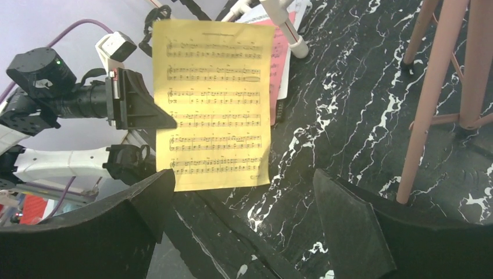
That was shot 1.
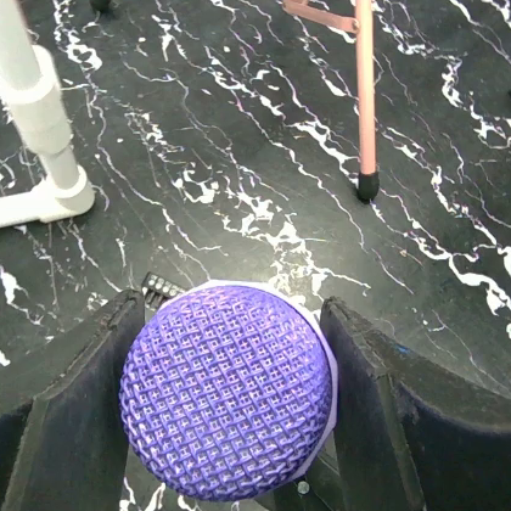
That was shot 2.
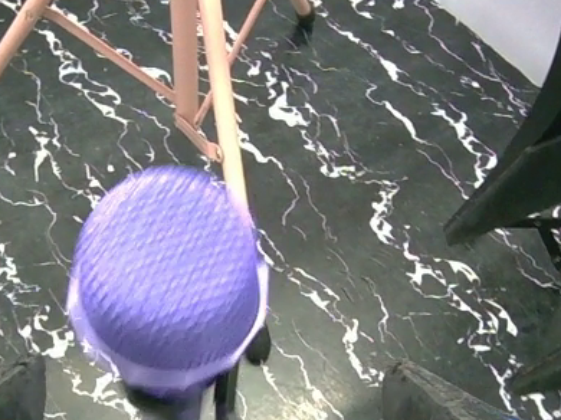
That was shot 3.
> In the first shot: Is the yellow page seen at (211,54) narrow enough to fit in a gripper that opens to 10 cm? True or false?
false
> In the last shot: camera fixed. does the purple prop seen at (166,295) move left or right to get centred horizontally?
right
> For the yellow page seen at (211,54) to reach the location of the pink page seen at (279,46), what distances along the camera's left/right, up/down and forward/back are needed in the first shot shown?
14.1 cm to the right, 6.7 cm up, 13.5 cm forward
